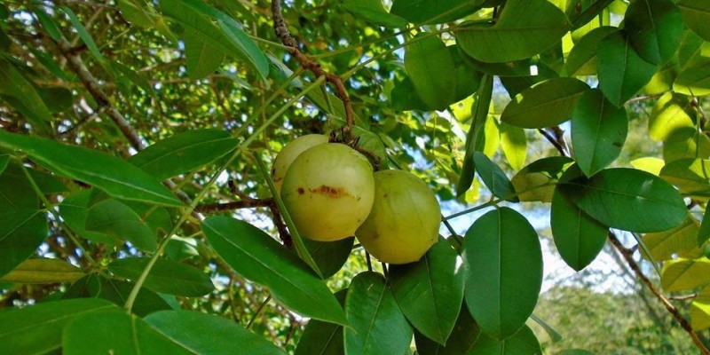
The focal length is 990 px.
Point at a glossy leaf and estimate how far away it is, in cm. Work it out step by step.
Pixel: (272, 268)
Edges: (204, 220), (346, 323)
Span in pixels = √((346 - 204)² + (323 - 220)²) = 175 px
Real span ≈ 7.0 cm
Depth = focal length · real span / span in pixels = 990 · 7.0 / 175 = 39.6 cm
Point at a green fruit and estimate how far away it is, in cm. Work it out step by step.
Pixel: (328, 192)
Edges: (313, 239), (343, 145)
Span in pixels = √((343 - 313)² + (239 - 145)²) = 99 px
Real span ≈ 4.3 cm
Depth = focal length · real span / span in pixels = 990 · 4.3 / 99 = 43.0 cm
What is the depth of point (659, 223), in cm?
47.5
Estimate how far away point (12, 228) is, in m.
0.46
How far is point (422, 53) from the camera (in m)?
0.55
